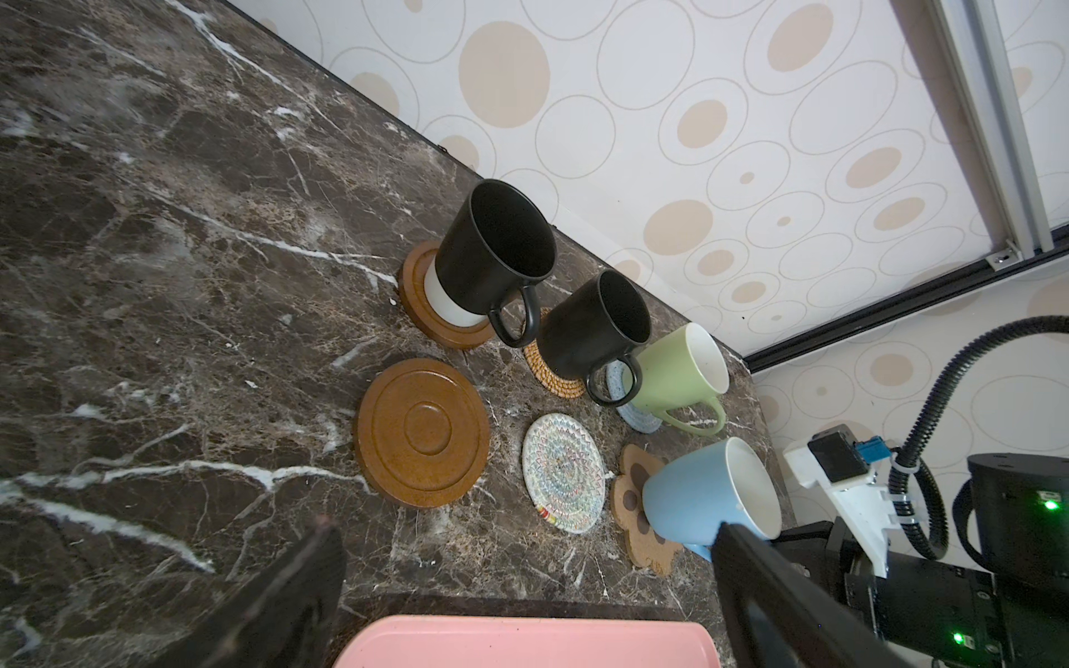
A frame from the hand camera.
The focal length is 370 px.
Does a 6 cm opening suffice to grasp the black cup @ (x=592, y=332) across its width?
=> No.
Quick one: depth of the light blue cup @ (x=714, y=488), in cm?
=> That's 33 cm.
Estimate the real-world distance between the light blue cup @ (x=714, y=488) and the black cup @ (x=592, y=332). Answer in cm.
=> Estimated: 17 cm.
